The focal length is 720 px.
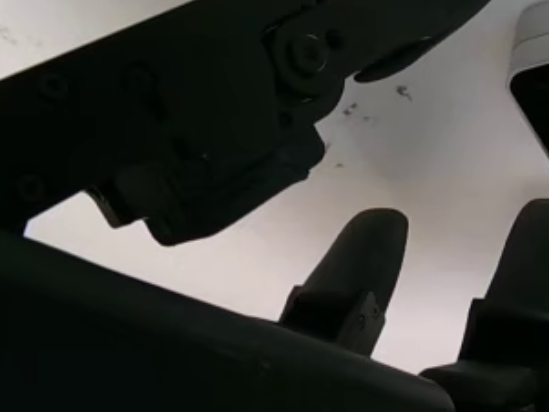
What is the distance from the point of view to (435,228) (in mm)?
251

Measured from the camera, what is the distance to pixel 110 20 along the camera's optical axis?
0.223 m

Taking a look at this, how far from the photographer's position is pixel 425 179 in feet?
0.755

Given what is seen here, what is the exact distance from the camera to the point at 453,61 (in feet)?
0.610

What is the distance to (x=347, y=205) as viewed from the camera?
25.6 centimetres

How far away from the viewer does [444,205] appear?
0.237 metres

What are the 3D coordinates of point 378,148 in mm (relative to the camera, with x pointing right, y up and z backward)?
(33, 18, -226)

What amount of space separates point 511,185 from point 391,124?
1.68 inches

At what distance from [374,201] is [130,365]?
0.637 feet

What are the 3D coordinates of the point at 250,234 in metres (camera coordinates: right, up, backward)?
(-0.009, -0.011, -0.296)

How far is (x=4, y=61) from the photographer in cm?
25.9

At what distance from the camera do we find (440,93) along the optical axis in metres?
0.197

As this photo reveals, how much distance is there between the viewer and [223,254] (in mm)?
317

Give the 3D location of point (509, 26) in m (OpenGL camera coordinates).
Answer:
(0.058, 0.044, -0.170)
